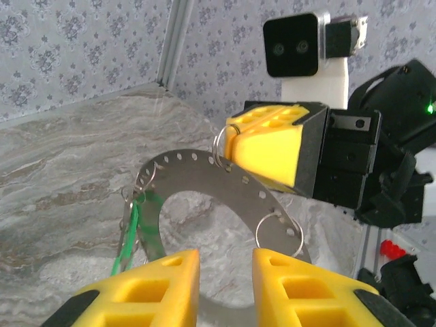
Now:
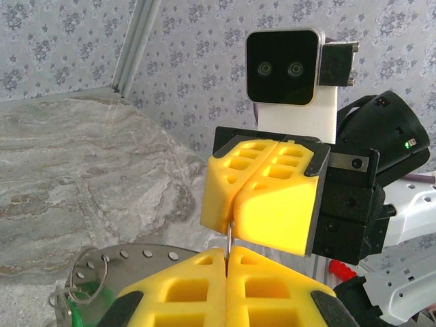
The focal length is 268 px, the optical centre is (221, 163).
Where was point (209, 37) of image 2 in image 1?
[245, 22]
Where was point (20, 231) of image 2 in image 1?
[90, 213]
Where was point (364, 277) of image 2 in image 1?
[415, 256]
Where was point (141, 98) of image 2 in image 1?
[184, 89]
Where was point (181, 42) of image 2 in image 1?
[218, 31]
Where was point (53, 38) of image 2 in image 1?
[103, 43]
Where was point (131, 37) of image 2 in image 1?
[171, 31]
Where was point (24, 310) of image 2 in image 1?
[97, 277]
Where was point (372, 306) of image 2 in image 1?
[422, 284]
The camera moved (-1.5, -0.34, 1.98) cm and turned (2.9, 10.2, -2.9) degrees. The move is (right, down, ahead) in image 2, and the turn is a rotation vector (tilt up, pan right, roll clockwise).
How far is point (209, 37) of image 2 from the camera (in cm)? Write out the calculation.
Match in image 1: (245, 22)
Lens distortion: small
With the camera's turn undone = (245, 22) rotated by (-2.9, -10.2, 2.9) degrees = (204, 39)
Disparity in x = 204 − 209 = -5 px, too small to triangulate
Estimated depth ≈ 69.2 cm
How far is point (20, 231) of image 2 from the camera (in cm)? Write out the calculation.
Match in image 1: (90, 213)
Lens distortion: small
With the camera's turn undone = (90, 213) rotated by (-2.9, -10.2, 2.9) degrees = (19, 225)
Disparity in y = 225 − 231 = -6 px, too small to triangulate
Estimated depth ≈ 37.1 cm
